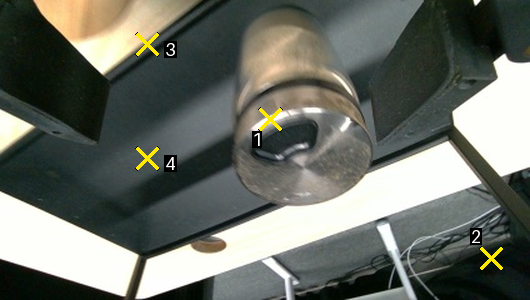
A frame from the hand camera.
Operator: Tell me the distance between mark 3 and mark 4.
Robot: 0.104 metres.
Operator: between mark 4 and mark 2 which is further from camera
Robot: Mark 2.
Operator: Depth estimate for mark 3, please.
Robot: 0.183 metres.
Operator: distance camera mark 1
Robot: 0.093 metres.
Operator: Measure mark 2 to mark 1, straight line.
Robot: 2.194 metres.
